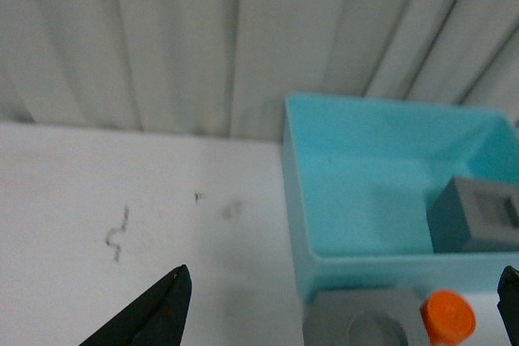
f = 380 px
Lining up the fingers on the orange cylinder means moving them 11.9 cm right and 19.1 cm down.
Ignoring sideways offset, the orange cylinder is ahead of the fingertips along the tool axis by 15.1 cm.
